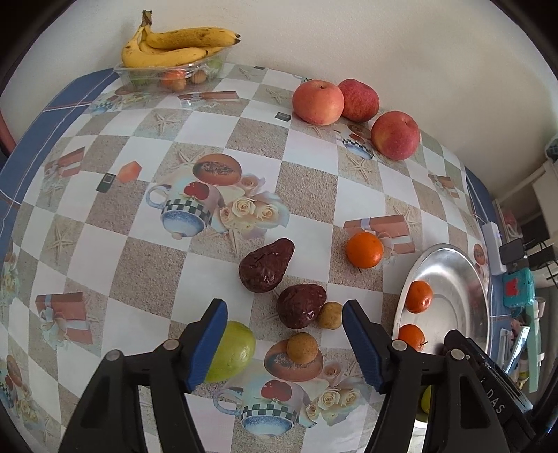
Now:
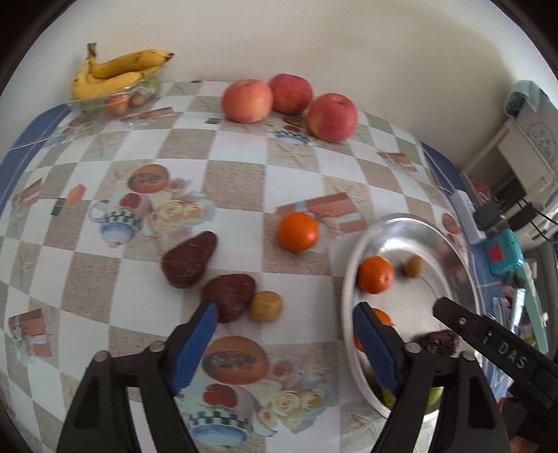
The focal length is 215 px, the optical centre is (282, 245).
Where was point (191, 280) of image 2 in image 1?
[271, 287]
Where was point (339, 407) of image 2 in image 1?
[368, 406]
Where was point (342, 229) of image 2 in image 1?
[395, 250]
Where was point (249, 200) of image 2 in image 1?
[320, 210]
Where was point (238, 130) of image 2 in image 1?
[308, 132]
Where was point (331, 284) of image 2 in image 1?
[381, 299]
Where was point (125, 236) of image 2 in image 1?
[191, 229]
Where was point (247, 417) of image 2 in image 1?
[296, 410]
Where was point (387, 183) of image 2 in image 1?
[435, 209]
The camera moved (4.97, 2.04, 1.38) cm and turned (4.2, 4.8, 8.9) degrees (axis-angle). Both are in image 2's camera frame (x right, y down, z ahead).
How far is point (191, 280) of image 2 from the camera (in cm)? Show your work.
Same point in image 1: (271, 287)
Lens distortion: too large to triangulate
Depth by eye ≈ 14.4 cm
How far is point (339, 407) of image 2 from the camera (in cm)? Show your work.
Same point in image 1: (368, 406)
Lens distortion: too large to triangulate
Depth by eye ≈ 14.2 cm
